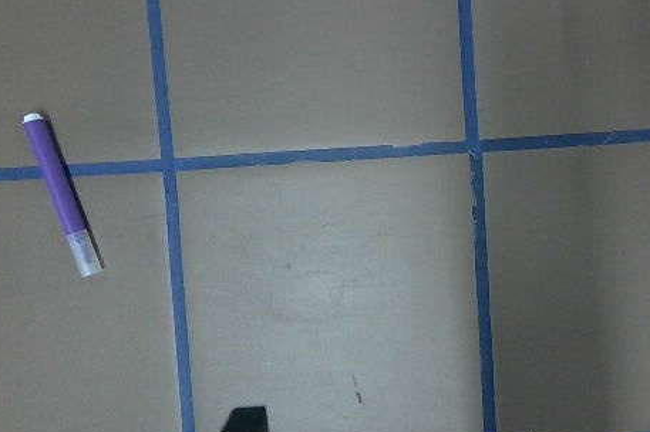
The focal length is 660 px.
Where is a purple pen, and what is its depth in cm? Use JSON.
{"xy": [63, 195], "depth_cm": 51.6}
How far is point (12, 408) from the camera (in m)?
0.535
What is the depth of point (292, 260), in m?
0.522
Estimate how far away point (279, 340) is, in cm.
52.6
